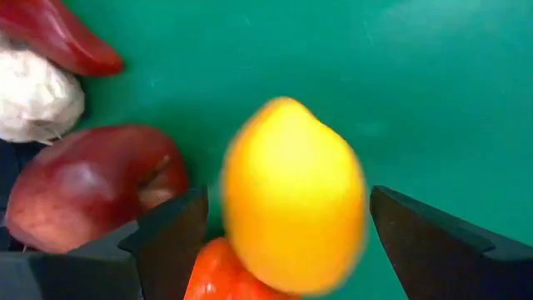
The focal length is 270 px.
<question>Would the pepper at pixel (x=39, y=23) survive a crop that discards everything to the right of the gripper?
[A] yes
[B] no</question>
<answer>A</answer>
<question>Suppose the smooth orange fruit at pixel (x=293, y=187) got nudged directly toward the pepper at pixel (x=39, y=23). Would it move to the left or right in the image?
[A] right
[B] left</question>
<answer>B</answer>
